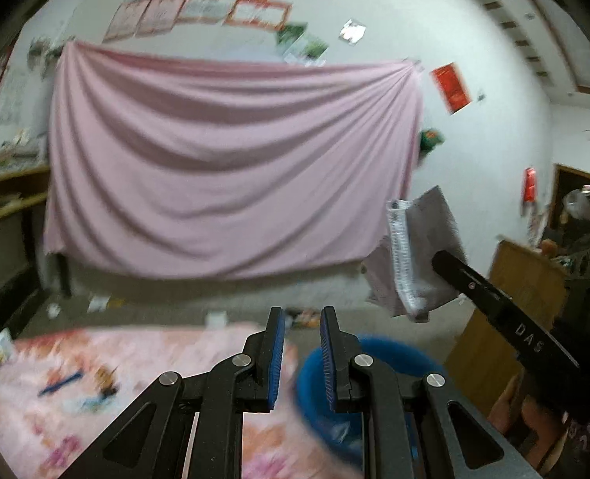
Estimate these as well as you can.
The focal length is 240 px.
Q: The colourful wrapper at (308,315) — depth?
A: 124.3 cm
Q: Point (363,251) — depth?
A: 116.5 cm
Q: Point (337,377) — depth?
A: 7.1 cm
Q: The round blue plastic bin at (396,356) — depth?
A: 38.8 cm
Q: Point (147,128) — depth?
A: 76.2 cm
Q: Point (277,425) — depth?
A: 20.2 cm
